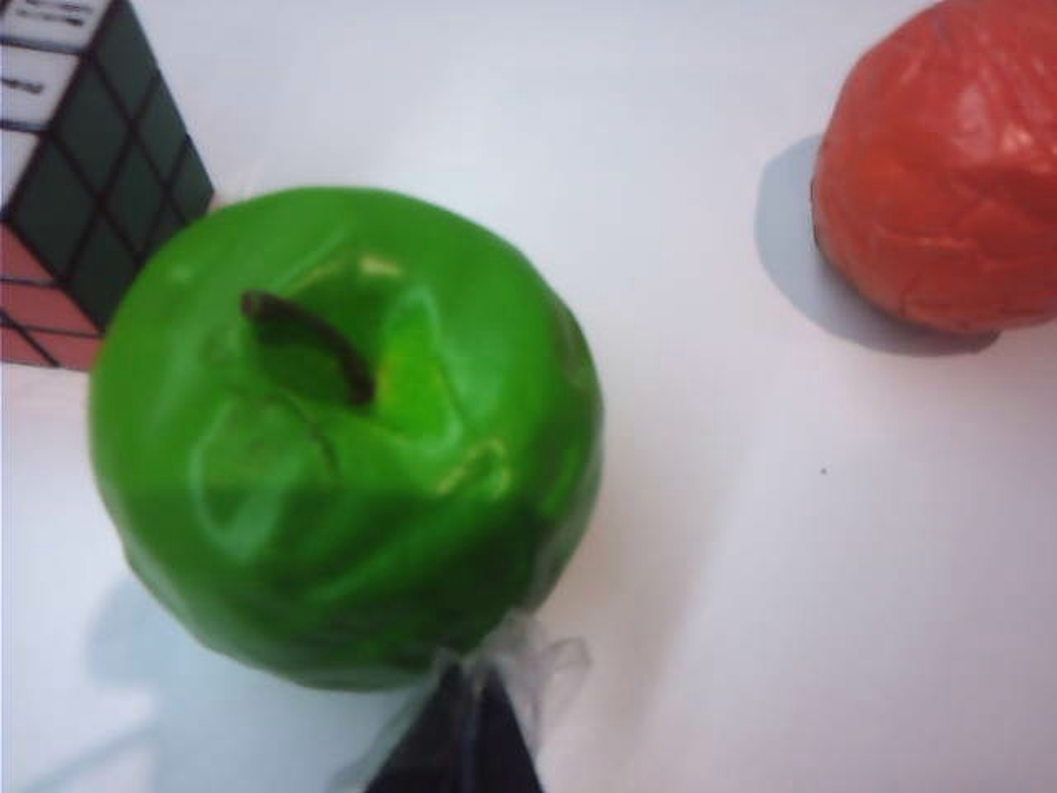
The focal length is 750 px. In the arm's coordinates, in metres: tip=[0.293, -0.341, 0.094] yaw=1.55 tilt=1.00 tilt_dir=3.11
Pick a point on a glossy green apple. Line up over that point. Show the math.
Glossy green apple: at (347, 432)
Spot straight below the gripper: (486, 737)
Offset right in the picture ≈ -0.018 m
Offset up in the picture ≈ 0.031 m
Picture right, in the arm's axes = (cos(yaw), sin(yaw)) = (cos(1.55), sin(1.55)) = (0.021, 1.000)
Picture up, in the arm's axes = (-sin(yaw), cos(yaw)) = (-1.000, 0.021)
Move = offset right × picture right + offset up × picture up = -0.018 × (0.021, 1.000) + 0.031 × (-1.000, 0.021) = (-0.031, -0.017) m
Goal = tip + move = (0.293, -0.341) + (-0.031, -0.017) = (0.262, -0.358) m
Distance to move = √((-0.031)² + (-0.017)²) = 0.035 m
Lined up before the move (within 0.02 m)? 0.035 ≥ 0.02, so no
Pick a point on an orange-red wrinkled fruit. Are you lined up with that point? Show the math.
Orange-red wrinkled fruit: at (943, 166)
Spot straight below the gripper: (486, 737)
Offset right in the picture ≈ 0.084 m
Offset up in the picture ≈ 0.099 m
Picture right, in the arm's axes = (cos(yaw), sin(yaw)) = (cos(1.55), sin(1.55)) = (0.021, 1.000)
Picture up, in the arm's axes = (-sin(yaw), cos(yaw)) = (-1.000, 0.021)
Move = offset right × picture right + offset up × picture up = 0.084 × (0.021, 1.000) + 0.099 × (-1.000, 0.021) = (-0.097, 0.086) m
Goal = tip + move = (0.293, -0.341) + (-0.097, 0.086) = (0.196, -0.255) m
Distance to move = √((-0.097)² + 0.086²) = 0.130 m
Lined up (within 0.02 m)? 0.130 ≥ 0.02, so no
